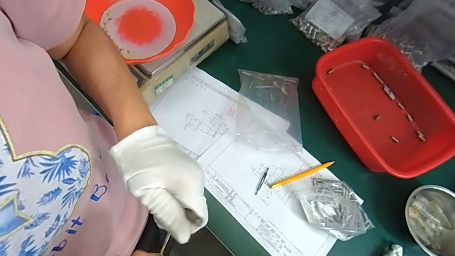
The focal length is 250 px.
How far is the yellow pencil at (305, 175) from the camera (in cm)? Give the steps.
Edge pixels: (270, 187), (334, 162)
Physical size across the line of sight ≈ 14.4 cm
Size in pixels = √((334 − 270)² + (187 − 162)²) = 69 px
Distance from the camera = focal length × physical size / size in pixels = 250 × 14.4 / 69 = 52.2 cm
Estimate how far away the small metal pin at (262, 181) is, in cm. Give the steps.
Edge pixels: (268, 167), (255, 195)
Physical size across the line of sight ≈ 6.2 cm
Size in pixels = √((268 − 255)² + (195 − 167)²) = 31 px
Distance from the camera = focal length × physical size / size in pixels = 250 × 6.2 / 31 = 50.0 cm
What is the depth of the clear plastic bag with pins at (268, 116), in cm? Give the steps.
Edge pixels: (269, 73), (269, 151)
Physical size across the line of sight ≈ 17.6 cm
Size in pixels = 151 − 73 = 78 px
Distance from the camera = focal length × physical size / size in pixels = 250 × 17.6 / 78 = 56.4 cm
